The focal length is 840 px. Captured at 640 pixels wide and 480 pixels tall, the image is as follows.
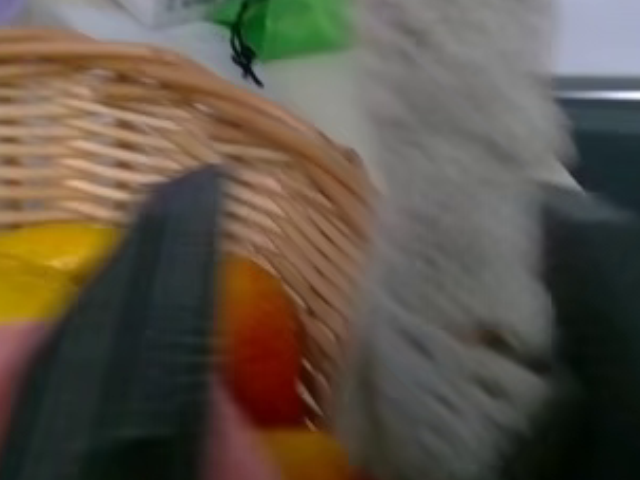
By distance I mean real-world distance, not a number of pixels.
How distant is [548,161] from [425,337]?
0.018m

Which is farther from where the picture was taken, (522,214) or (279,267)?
(279,267)

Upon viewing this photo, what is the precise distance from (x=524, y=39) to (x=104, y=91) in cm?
19.4

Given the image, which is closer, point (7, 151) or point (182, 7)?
point (7, 151)

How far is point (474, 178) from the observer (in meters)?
0.067

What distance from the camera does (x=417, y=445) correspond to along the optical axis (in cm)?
7.7

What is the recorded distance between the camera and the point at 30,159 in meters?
0.243

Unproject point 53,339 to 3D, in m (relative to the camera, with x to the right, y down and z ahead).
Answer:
(-0.022, 0.008, 0.069)

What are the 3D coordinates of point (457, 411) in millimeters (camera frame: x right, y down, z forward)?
(12, 15, 74)

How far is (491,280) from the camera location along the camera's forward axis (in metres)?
0.069

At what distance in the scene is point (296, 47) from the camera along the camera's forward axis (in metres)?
0.457

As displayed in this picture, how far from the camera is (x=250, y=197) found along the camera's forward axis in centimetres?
24.2

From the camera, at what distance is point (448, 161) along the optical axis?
0.067 meters

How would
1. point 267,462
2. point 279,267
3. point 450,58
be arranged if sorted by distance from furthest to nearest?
point 279,267
point 267,462
point 450,58

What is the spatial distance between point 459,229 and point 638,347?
1.6 cm

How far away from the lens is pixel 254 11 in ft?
1.489

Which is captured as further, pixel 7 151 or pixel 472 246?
pixel 7 151

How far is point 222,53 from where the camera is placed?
0.445 m

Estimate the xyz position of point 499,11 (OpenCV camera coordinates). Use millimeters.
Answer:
(14, -17, 62)

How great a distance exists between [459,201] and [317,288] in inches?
6.47

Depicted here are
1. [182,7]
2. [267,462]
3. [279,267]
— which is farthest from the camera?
[182,7]

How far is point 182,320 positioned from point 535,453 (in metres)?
0.032
